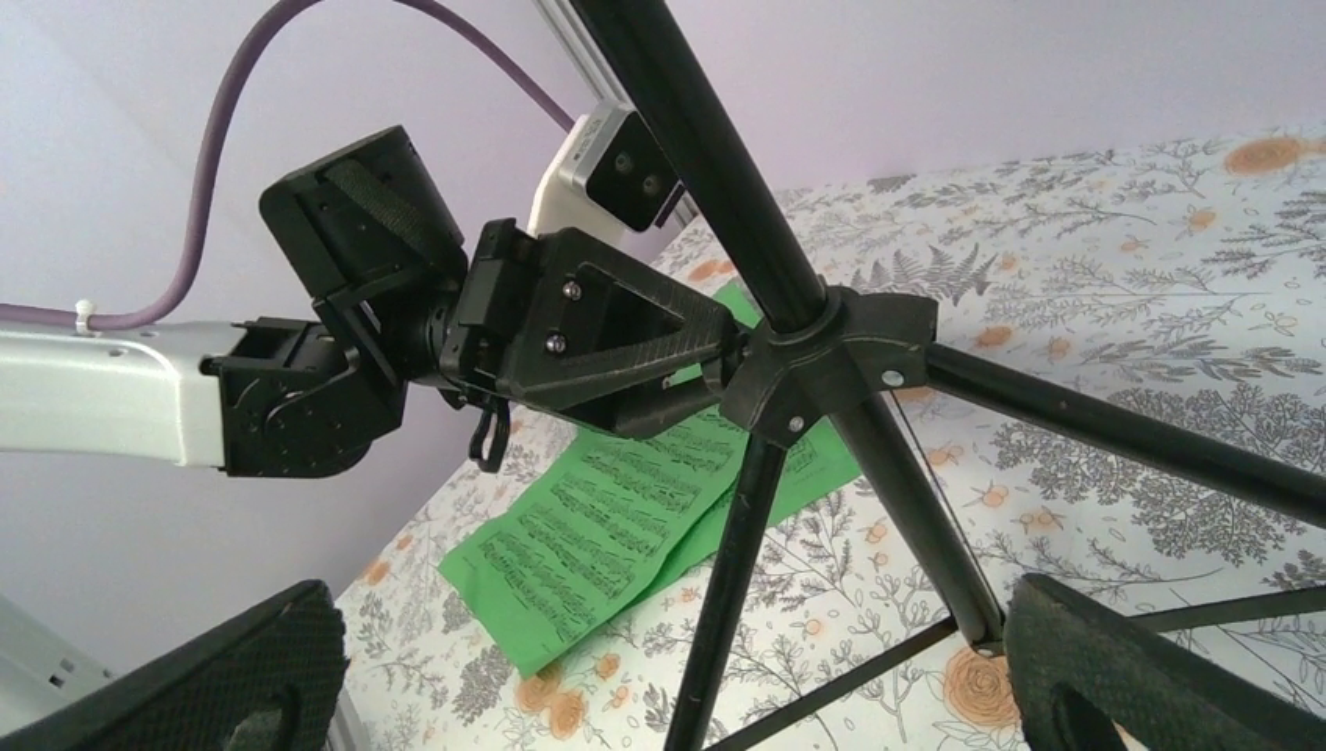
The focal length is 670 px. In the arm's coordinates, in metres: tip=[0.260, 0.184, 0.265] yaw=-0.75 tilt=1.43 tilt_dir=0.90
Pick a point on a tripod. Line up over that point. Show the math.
Tripod: at (845, 348)
Where the gripper would land: below the image
Error right in the image ≈ 0.031 m
Error up in the image ≈ 0.105 m
Image right, in the arm's axes = (cos(yaw), sin(yaw)) = (cos(-0.75), sin(-0.75)) = (0.732, -0.682)
Image up, in the arm's axes = (-sin(yaw), cos(yaw)) = (0.682, 0.732)
Move = error right * image right + error up * image up = 0.031 * (0.732, -0.682) + 0.105 * (0.682, 0.732) = (0.094, 0.056) m
Target = tip + move = (0.260, 0.184) + (0.094, 0.056) = (0.354, 0.240) m
Distance to move = sqrt(0.094^2 + 0.056^2) = 0.109 m
Lined up to begin with (within 0.02 m)? 0.109 >= 0.02, so no
